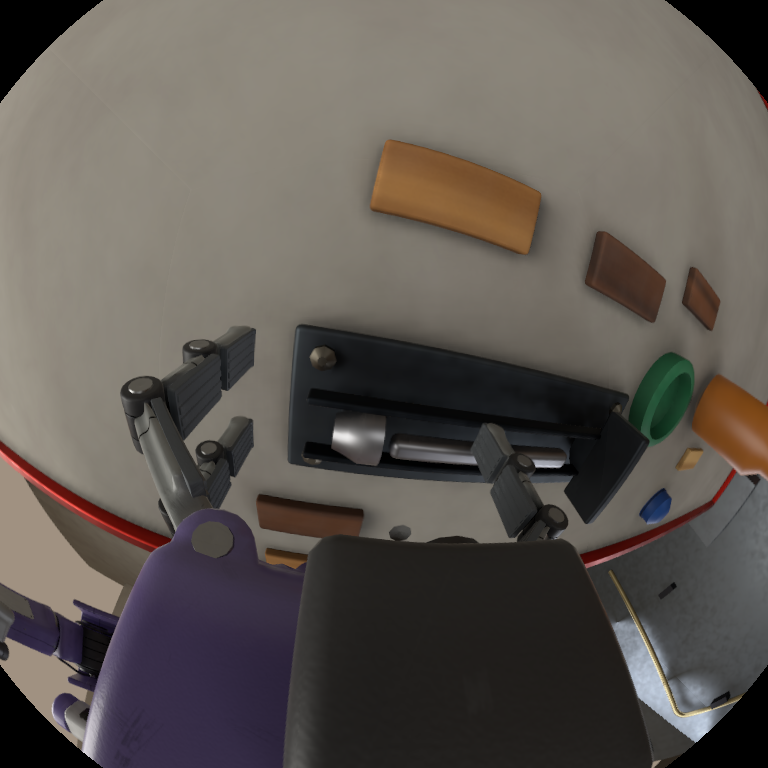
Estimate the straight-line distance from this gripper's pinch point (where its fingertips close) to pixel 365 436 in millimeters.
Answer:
11

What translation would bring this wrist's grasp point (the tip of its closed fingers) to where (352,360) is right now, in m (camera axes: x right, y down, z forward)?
(-0.011, -0.032, 0.019)

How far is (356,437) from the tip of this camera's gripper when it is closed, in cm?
1.4

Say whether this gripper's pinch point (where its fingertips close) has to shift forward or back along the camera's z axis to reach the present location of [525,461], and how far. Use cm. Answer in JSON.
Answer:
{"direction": "back", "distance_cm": 2.6}

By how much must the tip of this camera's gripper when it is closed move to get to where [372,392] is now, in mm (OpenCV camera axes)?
(1, -12, 30)

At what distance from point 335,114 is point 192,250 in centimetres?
12.3

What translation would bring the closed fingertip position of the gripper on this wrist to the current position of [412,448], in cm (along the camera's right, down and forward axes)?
(2.5, 2.0, 1.0)

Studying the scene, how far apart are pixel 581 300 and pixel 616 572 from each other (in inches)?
125.23

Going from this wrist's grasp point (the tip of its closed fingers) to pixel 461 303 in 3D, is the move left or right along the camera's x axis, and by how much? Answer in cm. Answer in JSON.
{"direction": "right", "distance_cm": 5.7}

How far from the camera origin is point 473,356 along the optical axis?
0.179 m

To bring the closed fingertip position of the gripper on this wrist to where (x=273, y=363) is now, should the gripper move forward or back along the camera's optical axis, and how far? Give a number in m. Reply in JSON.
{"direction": "forward", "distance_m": 0.028}

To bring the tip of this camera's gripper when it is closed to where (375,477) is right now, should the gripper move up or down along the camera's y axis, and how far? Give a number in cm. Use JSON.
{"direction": "down", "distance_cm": 6.1}

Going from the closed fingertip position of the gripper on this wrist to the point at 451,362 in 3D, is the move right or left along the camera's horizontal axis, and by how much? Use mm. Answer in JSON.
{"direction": "right", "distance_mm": 51}

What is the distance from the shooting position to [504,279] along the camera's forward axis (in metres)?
0.167

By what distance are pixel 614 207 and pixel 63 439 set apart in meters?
0.633

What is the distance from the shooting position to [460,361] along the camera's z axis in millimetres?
177

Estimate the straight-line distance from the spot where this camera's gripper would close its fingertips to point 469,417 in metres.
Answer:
0.064

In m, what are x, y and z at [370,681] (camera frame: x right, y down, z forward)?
(-0.001, 0.020, 0.012)

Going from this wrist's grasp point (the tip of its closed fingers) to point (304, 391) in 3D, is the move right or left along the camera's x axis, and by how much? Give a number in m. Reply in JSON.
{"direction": "left", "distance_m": 0.043}

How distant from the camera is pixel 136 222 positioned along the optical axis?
0.125 meters
